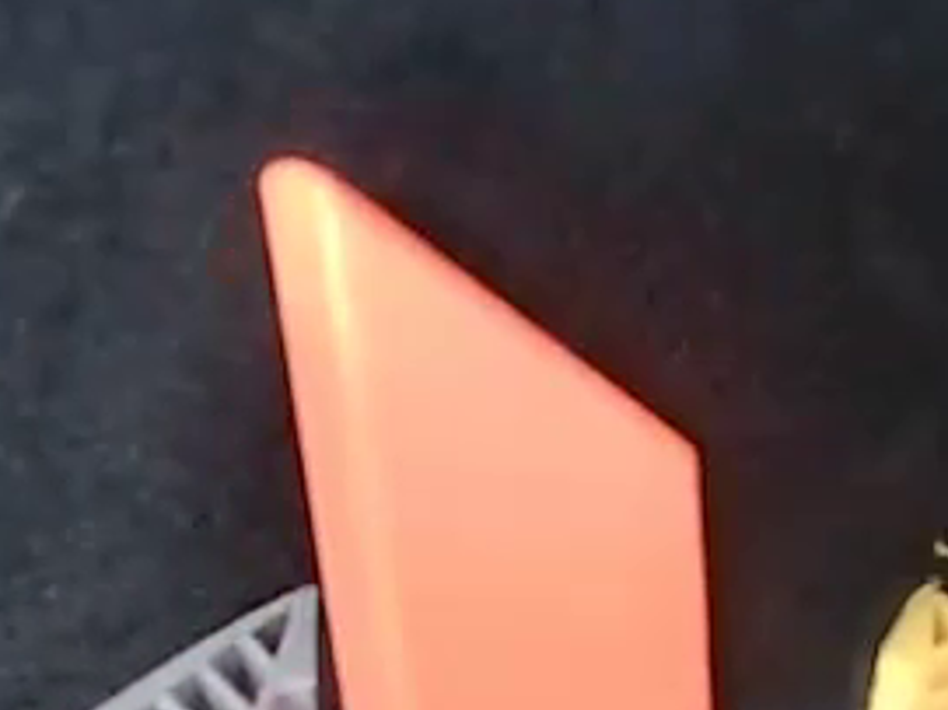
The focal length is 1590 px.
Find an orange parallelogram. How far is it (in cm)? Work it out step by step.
Pixel: (501, 501)
Edge pixels: (330, 616), (700, 557)
Size in the image = sqrt((700 - 330)^2 + (616 - 557)^2) = 375 px
True size: about 2.5 cm
Distance = focal length * true size / size in the image = 1590 * 2.5 / 375 = 10.6 cm
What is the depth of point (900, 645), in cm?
11.2
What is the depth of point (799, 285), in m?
0.10
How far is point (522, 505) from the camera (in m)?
0.10
